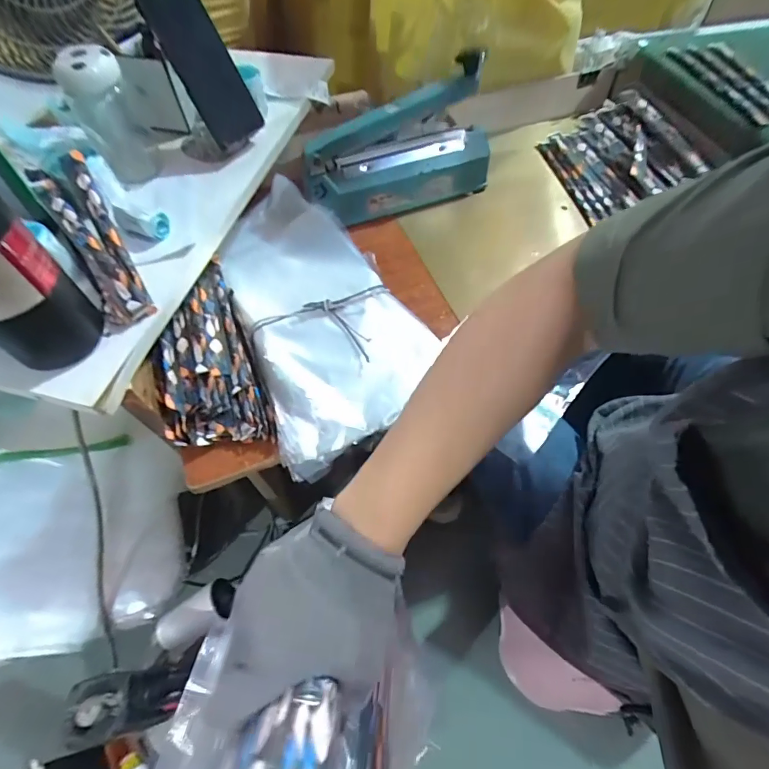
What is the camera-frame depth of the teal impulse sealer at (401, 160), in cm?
65.2
